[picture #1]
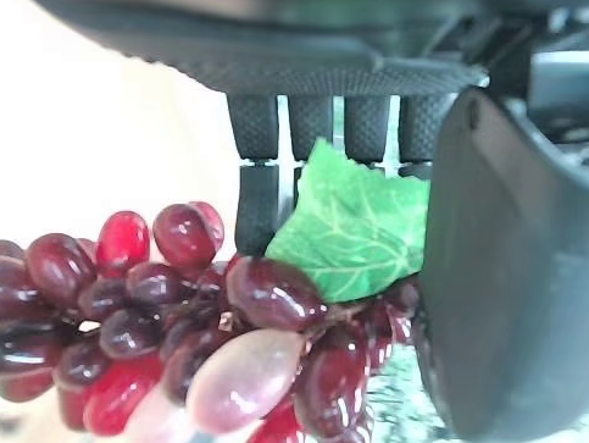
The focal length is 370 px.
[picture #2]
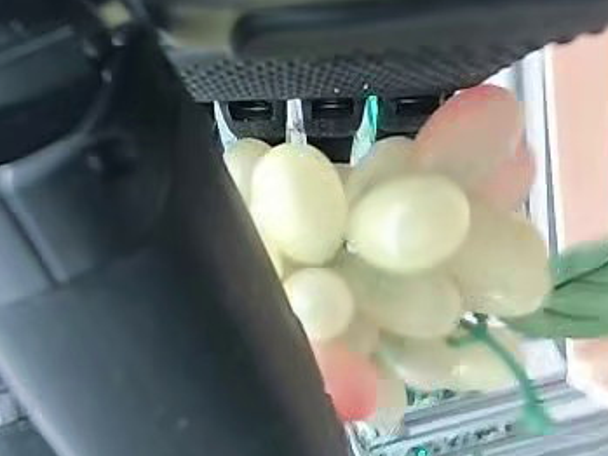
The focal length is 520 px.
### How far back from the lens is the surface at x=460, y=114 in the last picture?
Roughly 114 mm.

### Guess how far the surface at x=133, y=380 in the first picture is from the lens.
Roughly 129 mm.

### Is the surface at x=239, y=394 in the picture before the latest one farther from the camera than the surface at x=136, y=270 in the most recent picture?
Yes.

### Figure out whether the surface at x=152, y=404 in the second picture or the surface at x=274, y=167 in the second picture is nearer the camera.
The surface at x=152, y=404 in the second picture.

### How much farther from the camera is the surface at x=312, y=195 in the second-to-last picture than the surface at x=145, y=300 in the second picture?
53 mm.

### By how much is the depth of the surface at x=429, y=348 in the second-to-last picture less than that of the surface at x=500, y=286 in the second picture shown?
32 mm.

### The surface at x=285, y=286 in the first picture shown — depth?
Roughly 108 mm.

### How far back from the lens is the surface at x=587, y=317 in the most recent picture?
Roughly 187 mm.

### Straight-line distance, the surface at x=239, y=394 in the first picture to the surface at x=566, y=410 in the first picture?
Roughly 72 mm.

